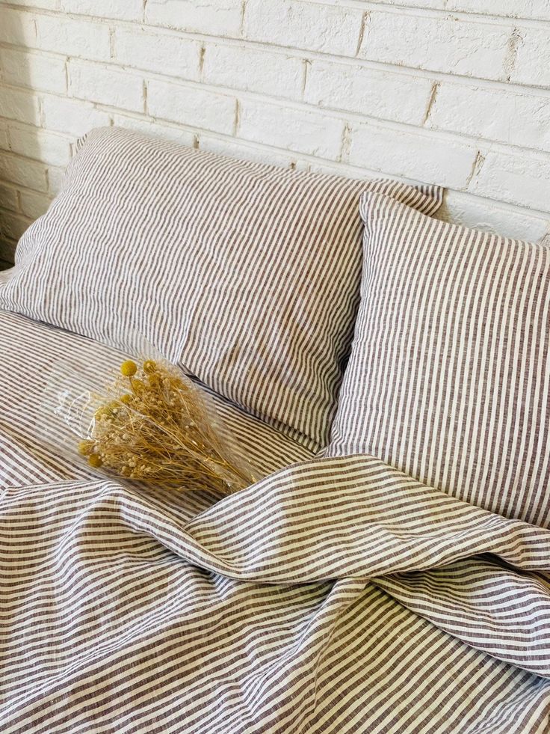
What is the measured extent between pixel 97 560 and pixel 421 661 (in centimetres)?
35

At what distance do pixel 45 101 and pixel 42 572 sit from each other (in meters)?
1.27

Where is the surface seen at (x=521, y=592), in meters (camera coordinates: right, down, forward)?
(0.26, 0.24, 0.57)

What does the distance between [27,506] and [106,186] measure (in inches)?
24.2

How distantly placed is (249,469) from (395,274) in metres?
0.34

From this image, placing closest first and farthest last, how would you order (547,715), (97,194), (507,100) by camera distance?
(547,715) < (507,100) < (97,194)

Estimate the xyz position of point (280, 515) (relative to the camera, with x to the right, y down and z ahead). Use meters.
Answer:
(0.01, 0.16, 0.60)

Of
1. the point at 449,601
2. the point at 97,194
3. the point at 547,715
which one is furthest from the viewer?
the point at 97,194

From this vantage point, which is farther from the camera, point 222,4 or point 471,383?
point 222,4

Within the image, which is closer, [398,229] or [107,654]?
[107,654]

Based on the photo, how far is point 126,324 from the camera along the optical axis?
0.95 meters

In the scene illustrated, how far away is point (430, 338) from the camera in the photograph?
720mm

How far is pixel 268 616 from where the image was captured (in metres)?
0.57

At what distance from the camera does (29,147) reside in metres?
1.50

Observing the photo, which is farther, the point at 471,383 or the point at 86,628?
the point at 471,383

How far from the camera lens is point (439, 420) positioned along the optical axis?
2.28 feet

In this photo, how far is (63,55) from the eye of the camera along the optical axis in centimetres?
132

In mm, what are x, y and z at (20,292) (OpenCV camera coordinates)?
(-484, -141, 1045)

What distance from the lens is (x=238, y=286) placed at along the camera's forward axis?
862 mm

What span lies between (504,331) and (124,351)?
63 centimetres

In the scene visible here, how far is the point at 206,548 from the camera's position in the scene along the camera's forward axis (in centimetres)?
61

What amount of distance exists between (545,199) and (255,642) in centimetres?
79

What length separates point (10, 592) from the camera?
57 centimetres
